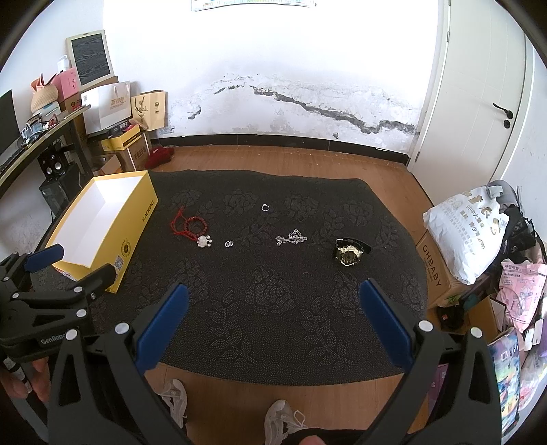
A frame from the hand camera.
[request] How far is the spot at (173, 144) from me, looking through this camera?
[reply] around 1.7 m
[request] Can you tell how far the spot at (279, 87) is from the camera?
[reply] around 1.3 m
[request] I want to know how far the spot at (441, 180) is from the camera.
[reply] around 1.2 m
[request] What's the range from the camera to the spot at (308, 171)?
[reply] around 1.5 m
[request] Distance between the spot at (301, 349) and the spot at (308, 171) please
[reply] around 1.3 m
[request] Estimate the true distance between the spot at (173, 144) and the spot at (279, 172).
[reply] around 1.1 m
